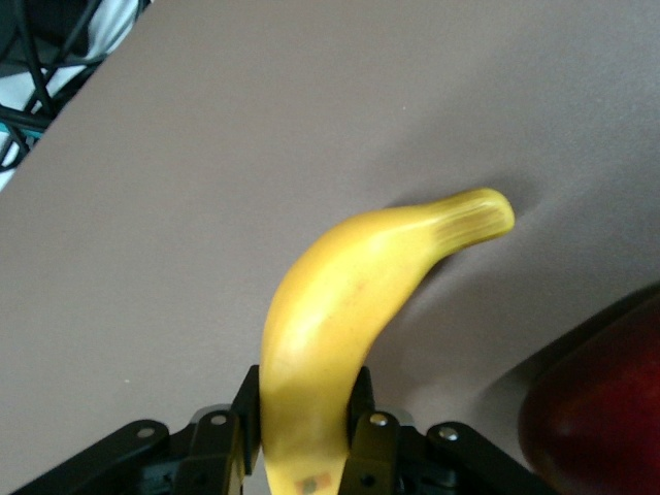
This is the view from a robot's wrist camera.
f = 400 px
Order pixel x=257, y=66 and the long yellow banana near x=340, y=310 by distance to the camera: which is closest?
the long yellow banana near x=340, y=310
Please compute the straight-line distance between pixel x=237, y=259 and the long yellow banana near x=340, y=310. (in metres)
0.084 m
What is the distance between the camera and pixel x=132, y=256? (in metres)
0.214 m
